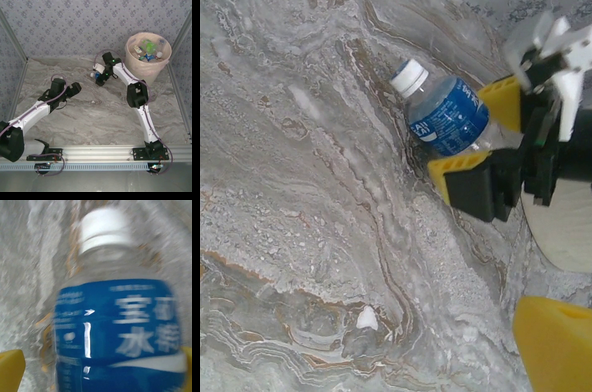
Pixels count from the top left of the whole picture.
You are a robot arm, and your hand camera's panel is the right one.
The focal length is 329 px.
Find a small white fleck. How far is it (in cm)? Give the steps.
Position in the image: (366, 319)
Endpoints: (366, 326), (369, 305)
Apparent size = sqrt((369 - 366)^2 + (326 - 305)^2) = 21 px
True size: about 1.7 cm
Distance = focal length * true size / apparent size = 329 * 1.7 / 21 = 26.6 cm
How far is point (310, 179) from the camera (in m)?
0.252
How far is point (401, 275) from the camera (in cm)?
28.8
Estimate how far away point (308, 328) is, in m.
0.230
